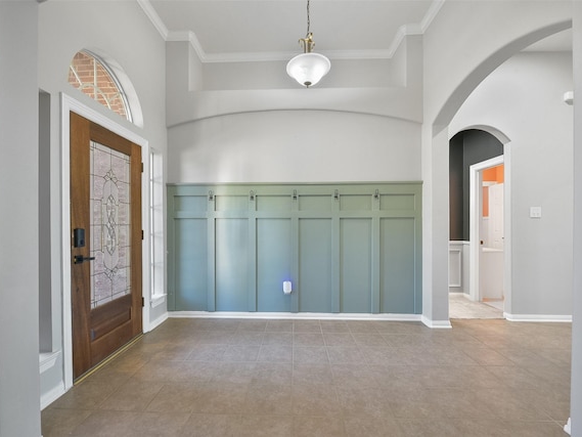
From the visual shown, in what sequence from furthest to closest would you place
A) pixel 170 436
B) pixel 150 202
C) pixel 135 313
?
pixel 150 202
pixel 135 313
pixel 170 436

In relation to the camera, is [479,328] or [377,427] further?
[479,328]

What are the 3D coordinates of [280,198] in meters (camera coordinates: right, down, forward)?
(-0.14, -0.27, 3.68)

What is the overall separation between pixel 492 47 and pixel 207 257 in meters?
3.57

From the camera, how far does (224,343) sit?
113 inches

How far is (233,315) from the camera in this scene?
366cm

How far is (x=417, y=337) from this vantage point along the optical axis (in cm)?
310

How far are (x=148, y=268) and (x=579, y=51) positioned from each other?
3787mm

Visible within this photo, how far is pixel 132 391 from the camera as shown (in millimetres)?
2036

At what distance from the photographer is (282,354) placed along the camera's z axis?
8.65 feet

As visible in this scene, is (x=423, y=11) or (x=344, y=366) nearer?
(x=344, y=366)

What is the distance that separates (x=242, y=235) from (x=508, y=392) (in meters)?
2.91

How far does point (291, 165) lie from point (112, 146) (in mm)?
1995

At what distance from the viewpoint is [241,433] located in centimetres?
165

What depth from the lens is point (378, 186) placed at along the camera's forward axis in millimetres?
3647

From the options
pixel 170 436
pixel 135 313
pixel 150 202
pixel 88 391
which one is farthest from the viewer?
pixel 150 202

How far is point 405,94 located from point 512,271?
2598 mm

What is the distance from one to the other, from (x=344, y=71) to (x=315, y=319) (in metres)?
3.36

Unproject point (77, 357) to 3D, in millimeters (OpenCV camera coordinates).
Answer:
(-1666, 1083, 2141)

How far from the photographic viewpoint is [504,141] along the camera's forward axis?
3.75m

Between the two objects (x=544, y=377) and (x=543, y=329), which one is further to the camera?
(x=543, y=329)

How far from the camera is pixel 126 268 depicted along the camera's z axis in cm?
281

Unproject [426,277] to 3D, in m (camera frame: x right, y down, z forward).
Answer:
(1.66, 0.73, 3.53)
